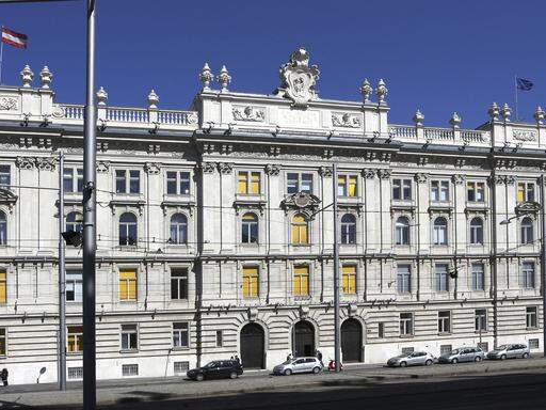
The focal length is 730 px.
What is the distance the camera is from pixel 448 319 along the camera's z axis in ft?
198

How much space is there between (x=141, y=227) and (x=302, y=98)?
15944 mm

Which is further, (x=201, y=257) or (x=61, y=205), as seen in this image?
(x=201, y=257)

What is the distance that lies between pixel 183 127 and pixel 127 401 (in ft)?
89.8

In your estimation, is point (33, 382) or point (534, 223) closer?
point (33, 382)

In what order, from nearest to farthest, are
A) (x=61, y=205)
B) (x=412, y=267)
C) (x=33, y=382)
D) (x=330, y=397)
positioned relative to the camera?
(x=330, y=397)
(x=61, y=205)
(x=33, y=382)
(x=412, y=267)

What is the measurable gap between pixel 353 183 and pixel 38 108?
24221 millimetres

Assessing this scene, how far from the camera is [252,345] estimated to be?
53947 millimetres

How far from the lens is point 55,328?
4953 centimetres

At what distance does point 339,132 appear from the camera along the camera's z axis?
57344mm

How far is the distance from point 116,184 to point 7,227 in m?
8.05

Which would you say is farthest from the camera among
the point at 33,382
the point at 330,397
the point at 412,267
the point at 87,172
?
the point at 412,267

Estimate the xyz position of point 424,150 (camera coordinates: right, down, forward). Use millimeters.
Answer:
(12390, -4481, 59941)

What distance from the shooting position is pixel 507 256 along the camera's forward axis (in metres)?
62.2

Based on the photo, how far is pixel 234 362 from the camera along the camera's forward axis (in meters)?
48.8

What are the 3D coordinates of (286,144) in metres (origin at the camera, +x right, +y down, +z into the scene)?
(1.00, -4.56, 55.26)

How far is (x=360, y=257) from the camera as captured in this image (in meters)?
56.7

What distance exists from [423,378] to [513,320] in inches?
1093

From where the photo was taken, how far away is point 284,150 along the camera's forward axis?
55.6m

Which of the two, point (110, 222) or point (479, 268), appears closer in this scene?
point (110, 222)

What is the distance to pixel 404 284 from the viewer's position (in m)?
59.1

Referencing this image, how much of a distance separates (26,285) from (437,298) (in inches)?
1262

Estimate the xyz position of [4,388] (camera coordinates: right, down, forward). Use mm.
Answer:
(-16610, 11328, 44829)
